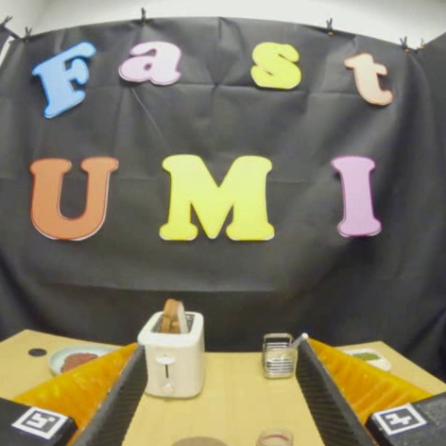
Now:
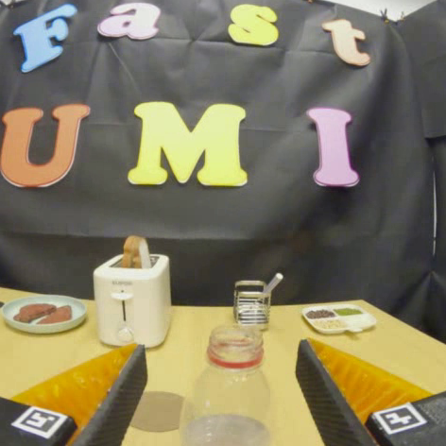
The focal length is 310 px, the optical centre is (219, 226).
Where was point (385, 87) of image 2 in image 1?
[407, 125]
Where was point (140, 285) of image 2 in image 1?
[181, 351]
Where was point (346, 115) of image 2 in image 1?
[370, 162]
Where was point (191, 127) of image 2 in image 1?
[219, 181]
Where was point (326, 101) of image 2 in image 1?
[350, 147]
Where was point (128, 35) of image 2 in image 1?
[151, 80]
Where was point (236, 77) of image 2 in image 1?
[261, 126]
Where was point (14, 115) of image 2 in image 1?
[42, 166]
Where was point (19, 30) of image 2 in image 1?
[38, 70]
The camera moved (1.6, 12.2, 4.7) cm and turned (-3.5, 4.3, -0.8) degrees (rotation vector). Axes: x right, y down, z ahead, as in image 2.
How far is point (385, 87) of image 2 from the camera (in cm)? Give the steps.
Match in image 1: (407, 125)
Lens distortion: too large to triangulate
Depth ≈ 94.4 cm
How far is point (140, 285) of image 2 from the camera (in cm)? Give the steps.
Match in image 1: (181, 351)
Lens distortion: too large to triangulate
Depth ≈ 49.5 cm
